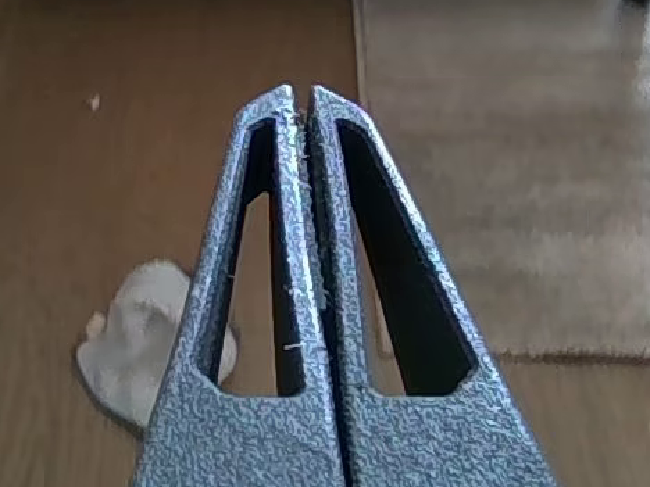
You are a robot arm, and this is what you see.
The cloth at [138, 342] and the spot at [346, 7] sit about 49 cm from each other.
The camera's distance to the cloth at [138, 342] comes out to 75 cm.
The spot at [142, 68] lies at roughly 96 cm from the camera.
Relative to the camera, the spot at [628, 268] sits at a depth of 89 cm.
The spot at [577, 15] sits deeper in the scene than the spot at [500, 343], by 22 cm.
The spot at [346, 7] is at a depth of 104 cm.
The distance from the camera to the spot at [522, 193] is 92 cm.
